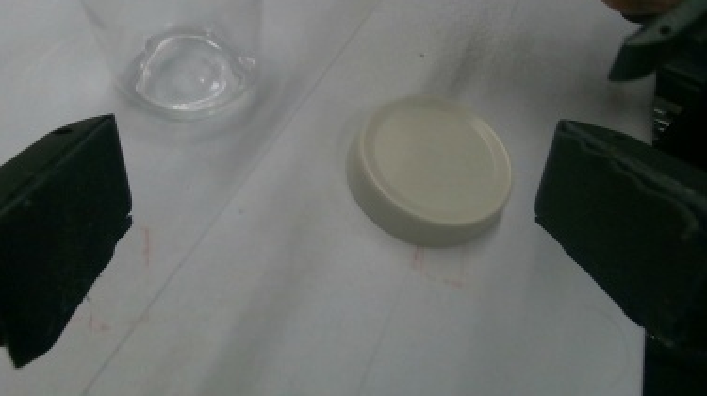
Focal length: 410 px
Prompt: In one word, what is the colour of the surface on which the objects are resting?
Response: White

Prompt: how far between the item at (176, 29) and the lid at (434, 168)
Tell me briefly.
Response: Just about 13.9 cm.

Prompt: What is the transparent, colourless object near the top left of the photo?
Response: It appears to be a clear plastic cup or similar container.

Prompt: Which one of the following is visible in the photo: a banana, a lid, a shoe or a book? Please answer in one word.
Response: Lid

Prompt: Could a parallel gripper set to 6 cm close around the lid at (434, 168)? Answer yes or no.
Response: No

